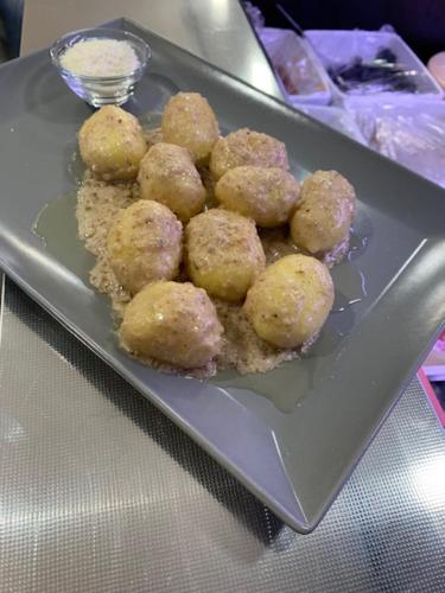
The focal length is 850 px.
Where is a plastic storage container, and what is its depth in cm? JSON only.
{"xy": [296, 67], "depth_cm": 79.9}
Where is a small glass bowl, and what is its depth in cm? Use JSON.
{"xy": [101, 83], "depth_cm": 56.0}
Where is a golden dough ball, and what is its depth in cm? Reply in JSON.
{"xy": [172, 325], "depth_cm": 42.7}
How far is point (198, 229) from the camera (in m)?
0.479
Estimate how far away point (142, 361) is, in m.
0.436
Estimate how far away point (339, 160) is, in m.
0.556
